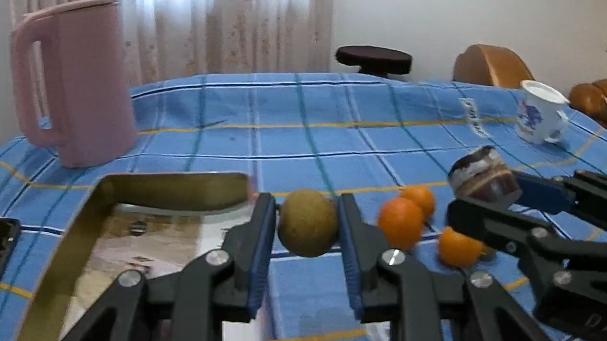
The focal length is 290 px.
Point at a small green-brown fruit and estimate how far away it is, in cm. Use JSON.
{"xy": [307, 230], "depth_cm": 10.6}
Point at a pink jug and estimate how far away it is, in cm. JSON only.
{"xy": [92, 130], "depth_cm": 30.2}
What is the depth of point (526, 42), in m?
1.965
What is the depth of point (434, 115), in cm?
46.8
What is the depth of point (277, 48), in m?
1.883
